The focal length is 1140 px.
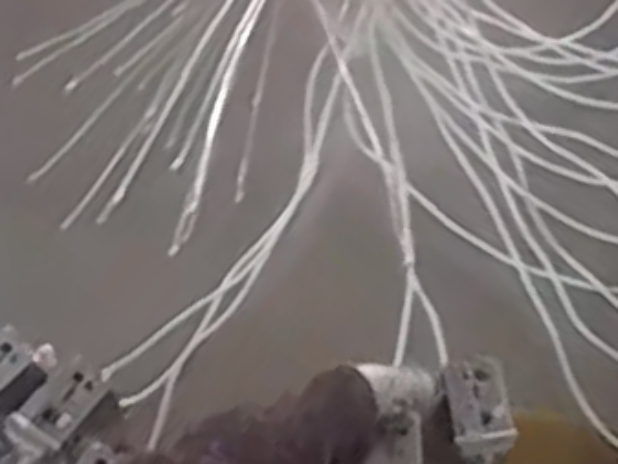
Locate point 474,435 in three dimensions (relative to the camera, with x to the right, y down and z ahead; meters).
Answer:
(0.063, 0.077, 0.440)

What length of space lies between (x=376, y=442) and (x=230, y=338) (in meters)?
0.20

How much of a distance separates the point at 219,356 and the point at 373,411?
0.20m

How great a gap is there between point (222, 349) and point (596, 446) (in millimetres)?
217

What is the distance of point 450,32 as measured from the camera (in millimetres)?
557

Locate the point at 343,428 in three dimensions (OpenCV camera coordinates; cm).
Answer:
(1.3, 7.1, 42.2)

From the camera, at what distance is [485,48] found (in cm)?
56.3

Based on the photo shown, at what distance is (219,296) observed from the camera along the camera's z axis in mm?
527

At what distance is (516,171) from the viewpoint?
0.55 m

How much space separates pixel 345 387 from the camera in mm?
430

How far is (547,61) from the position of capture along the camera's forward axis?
58.9 centimetres

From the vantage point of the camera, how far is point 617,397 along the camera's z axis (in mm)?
493

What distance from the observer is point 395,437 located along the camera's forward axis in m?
0.44

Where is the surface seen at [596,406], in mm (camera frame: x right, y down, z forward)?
(125, 75, 493)

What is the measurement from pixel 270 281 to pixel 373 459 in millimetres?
189

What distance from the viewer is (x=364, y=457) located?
0.43m
